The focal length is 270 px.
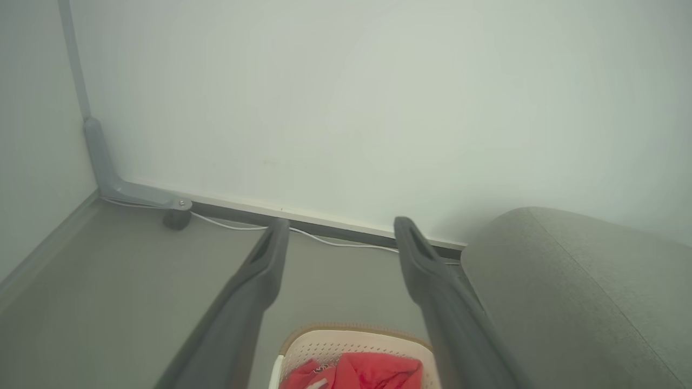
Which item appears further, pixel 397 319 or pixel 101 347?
pixel 397 319

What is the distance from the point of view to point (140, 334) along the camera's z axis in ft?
1.556

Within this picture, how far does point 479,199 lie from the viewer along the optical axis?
775 mm

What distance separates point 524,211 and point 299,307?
0.587 m

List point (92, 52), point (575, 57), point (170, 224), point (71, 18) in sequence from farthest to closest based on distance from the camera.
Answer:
1. point (170, 224)
2. point (575, 57)
3. point (92, 52)
4. point (71, 18)

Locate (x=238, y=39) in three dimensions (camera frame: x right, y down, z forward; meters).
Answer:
(-0.207, -0.315, 0.490)

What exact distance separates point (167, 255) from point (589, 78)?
41.37 inches

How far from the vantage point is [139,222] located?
66.1cm

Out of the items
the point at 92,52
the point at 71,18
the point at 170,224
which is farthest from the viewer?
the point at 170,224

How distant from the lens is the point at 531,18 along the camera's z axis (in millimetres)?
489

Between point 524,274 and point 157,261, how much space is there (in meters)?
0.816

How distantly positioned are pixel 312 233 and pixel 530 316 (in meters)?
0.572

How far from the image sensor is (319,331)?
16.89 inches

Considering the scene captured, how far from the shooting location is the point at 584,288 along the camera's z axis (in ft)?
1.467

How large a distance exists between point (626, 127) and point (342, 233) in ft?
2.638

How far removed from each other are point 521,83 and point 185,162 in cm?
80.6

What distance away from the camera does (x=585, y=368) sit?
0.400 metres

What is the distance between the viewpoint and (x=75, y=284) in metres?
0.500

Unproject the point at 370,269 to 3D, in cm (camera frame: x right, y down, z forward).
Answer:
(7.0, 18.9, 77.7)

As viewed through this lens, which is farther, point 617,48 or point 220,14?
point 617,48

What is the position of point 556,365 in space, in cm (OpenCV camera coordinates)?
(36.8, 28.3, 44.2)

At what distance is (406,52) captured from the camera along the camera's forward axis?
52.0cm
